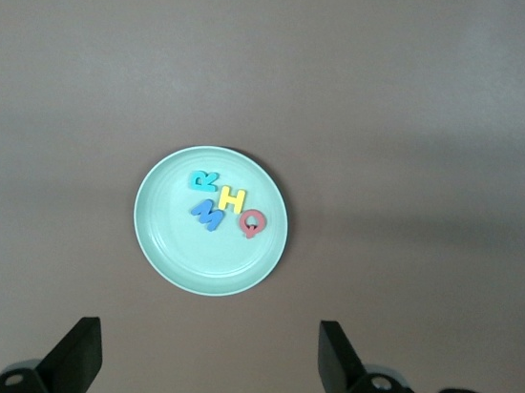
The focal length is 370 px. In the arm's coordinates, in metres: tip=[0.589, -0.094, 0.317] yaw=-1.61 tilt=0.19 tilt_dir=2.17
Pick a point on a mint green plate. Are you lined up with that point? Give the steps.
Mint green plate: at (175, 253)
Where the gripper would land: (264, 197)
Offset right in the picture ≈ -0.123 m
Offset up in the picture ≈ -0.079 m
Picture right, in the arm's axes = (cos(yaw), sin(yaw)) = (cos(-1.61), sin(-1.61)) = (-0.039, -0.999)
Picture up, in the arm's axes = (-sin(yaw), cos(yaw)) = (0.999, -0.039)
Move = offset right × picture right + offset up × picture up = -0.123 × (-0.039, -0.999) + (-0.079) × (0.999, -0.039) = (-0.074, 0.126) m
New position = tip + move = (0.589, -0.094) + (-0.074, 0.126) = (0.515, 0.032) m
Length of the move = √((-0.074)² + 0.126²) = 0.146 m
Lined up (within 0.02 m)? 0.146 ≥ 0.02, so no
